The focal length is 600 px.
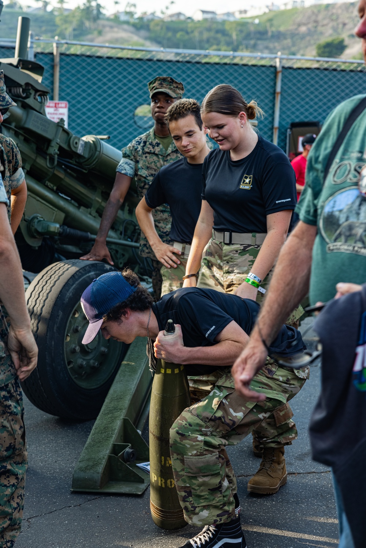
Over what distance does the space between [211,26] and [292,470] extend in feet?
266

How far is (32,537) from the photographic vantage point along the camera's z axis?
262 cm

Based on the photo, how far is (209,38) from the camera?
7250cm

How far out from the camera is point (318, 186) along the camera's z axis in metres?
1.63

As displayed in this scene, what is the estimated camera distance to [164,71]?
8258 millimetres

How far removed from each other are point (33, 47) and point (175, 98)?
3.40m

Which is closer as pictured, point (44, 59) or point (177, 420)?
point (177, 420)

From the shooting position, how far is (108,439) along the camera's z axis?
3.15m

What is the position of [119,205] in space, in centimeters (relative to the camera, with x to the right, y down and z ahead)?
(-47, -51, 441)

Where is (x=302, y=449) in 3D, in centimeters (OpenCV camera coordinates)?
(71, 104, 352)

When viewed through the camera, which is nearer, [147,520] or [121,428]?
[147,520]

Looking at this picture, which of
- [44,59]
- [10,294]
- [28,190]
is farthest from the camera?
[44,59]

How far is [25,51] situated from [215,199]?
2.54m

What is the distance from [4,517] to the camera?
6.62ft

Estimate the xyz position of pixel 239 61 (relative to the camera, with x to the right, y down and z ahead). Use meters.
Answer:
(0.84, -3.14, 8.80)

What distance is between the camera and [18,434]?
203 centimetres

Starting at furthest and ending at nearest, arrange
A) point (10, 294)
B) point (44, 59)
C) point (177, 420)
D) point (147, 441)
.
point (44, 59) → point (147, 441) → point (177, 420) → point (10, 294)

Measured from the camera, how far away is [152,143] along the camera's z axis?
4414mm

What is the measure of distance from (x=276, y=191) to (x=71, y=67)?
5.68 meters

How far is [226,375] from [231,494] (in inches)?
18.9

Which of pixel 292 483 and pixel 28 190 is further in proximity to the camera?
pixel 28 190

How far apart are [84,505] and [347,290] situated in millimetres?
2032

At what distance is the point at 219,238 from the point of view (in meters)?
3.10
